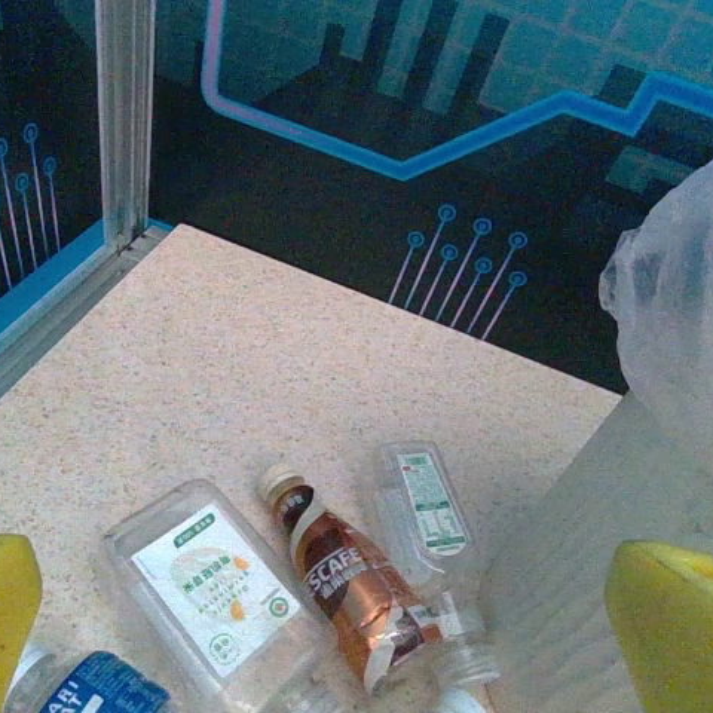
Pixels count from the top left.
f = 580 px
Of the white-and-green label located at (440, 528) and the bottle located at (383, 624), which is nearer to your fingertips? -> The bottle is nearer.
